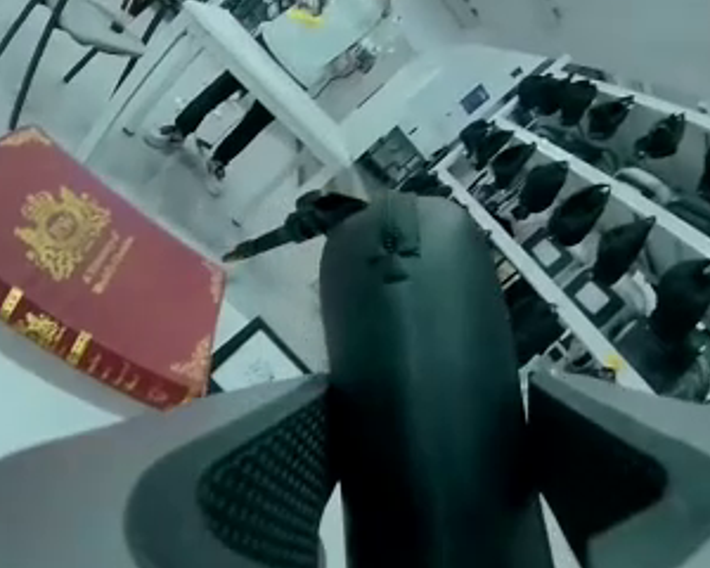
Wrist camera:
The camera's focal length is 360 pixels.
deeper object, the spot at <611, 57> vs the spot at <209, 268>	the spot at <611, 57>
depth reading for the spot at <680, 8>	1.20 m
measured depth of the spot at <332, 173>	1.35 m
more distant: the spot at <550, 46> or the spot at <202, 233>	the spot at <550, 46>
lens-to-spot at <431, 112> distance	4.61 m
